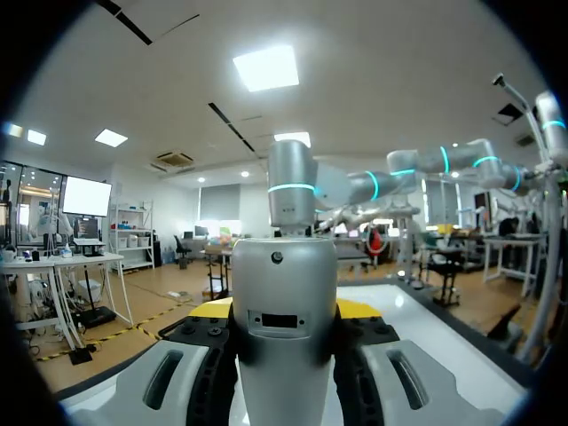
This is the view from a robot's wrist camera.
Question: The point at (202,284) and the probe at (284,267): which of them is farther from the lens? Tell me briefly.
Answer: That would be the point at (202,284).

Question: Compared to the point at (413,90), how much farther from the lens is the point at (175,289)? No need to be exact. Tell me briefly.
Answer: Estimated 3 feet.

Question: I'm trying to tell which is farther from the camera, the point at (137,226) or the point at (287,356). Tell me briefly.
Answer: Probably the point at (137,226).

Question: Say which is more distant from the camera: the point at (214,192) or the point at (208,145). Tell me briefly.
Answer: I think the point at (214,192).

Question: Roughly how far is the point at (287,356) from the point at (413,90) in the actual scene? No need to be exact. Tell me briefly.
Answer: roughly 9 feet

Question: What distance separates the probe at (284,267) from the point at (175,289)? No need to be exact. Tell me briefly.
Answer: Roughly 11 feet.

